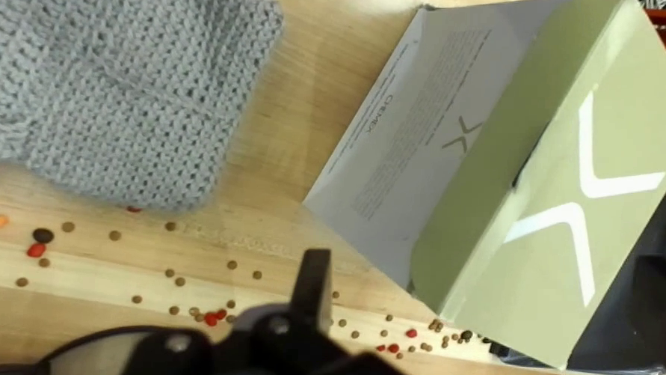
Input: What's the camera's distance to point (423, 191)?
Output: ~27.3 centimeters.
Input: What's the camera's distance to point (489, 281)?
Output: ~23.3 centimeters.
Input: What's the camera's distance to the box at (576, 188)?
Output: ~24.3 centimeters.
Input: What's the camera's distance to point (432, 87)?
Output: ~31.7 centimeters.
